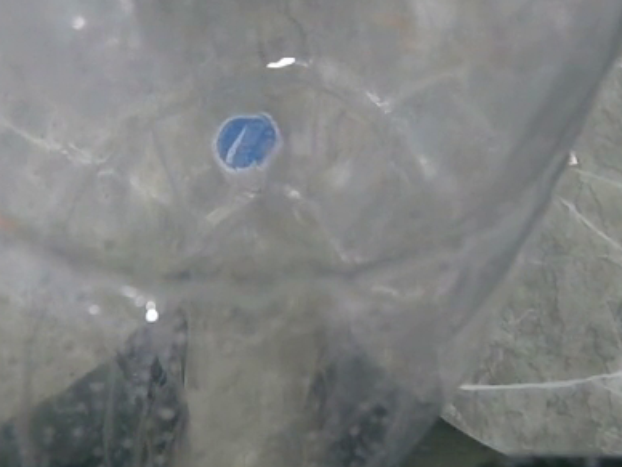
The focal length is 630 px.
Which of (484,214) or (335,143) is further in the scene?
(335,143)

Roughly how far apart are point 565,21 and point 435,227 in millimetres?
110

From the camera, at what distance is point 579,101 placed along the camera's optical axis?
0.265 m

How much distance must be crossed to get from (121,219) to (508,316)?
0.166 m

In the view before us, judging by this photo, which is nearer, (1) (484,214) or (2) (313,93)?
(1) (484,214)

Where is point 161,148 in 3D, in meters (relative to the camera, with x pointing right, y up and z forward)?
(-0.069, 0.039, 0.286)

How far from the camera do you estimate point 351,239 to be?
0.260 m

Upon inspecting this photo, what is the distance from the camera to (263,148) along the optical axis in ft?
0.916

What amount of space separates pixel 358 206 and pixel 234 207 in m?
0.053

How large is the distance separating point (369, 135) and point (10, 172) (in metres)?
0.166

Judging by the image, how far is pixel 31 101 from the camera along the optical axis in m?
0.301

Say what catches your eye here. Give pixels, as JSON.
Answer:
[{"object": "clear plastic bottle", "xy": [252, 193]}]

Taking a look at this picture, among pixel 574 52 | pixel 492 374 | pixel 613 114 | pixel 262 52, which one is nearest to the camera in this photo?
pixel 492 374

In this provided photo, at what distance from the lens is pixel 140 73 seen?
0.300 m

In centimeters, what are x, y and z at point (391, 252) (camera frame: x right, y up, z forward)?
(3.2, -0.8, 25.5)

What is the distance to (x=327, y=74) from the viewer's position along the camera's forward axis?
290mm

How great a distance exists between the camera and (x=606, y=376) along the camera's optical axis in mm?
218

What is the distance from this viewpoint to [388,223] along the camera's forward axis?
0.854 ft
